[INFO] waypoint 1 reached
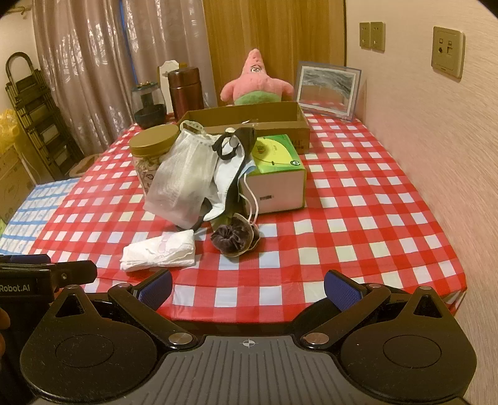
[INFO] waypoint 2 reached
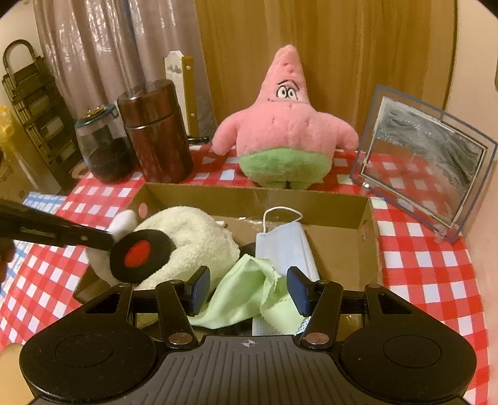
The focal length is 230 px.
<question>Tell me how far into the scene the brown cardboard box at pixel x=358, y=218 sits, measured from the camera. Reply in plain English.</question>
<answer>It's roughly 29.9cm from the lens.</answer>
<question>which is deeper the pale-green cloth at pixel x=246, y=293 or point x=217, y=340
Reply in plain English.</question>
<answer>the pale-green cloth at pixel x=246, y=293</answer>
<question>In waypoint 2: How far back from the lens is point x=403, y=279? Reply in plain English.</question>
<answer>About 25.0cm from the camera.</answer>
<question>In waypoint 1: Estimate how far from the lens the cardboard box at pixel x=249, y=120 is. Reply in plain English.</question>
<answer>I'd say 66.4cm.</answer>
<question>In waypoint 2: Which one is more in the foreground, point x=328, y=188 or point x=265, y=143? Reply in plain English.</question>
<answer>That's point x=265, y=143.</answer>
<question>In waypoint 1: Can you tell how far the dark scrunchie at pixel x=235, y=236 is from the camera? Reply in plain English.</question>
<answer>Its depth is about 30.7cm.</answer>
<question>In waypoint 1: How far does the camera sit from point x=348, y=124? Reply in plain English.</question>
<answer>Depth: 62.9cm.</answer>
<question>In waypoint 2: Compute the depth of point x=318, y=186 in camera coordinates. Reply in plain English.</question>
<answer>Close to 38.8cm.</answer>
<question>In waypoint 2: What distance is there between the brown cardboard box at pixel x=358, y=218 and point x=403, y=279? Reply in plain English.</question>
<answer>Approximately 10.9cm.</answer>
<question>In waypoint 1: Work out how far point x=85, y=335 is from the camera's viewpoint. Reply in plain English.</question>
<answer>Point x=85, y=335 sits about 5.2cm away.</answer>
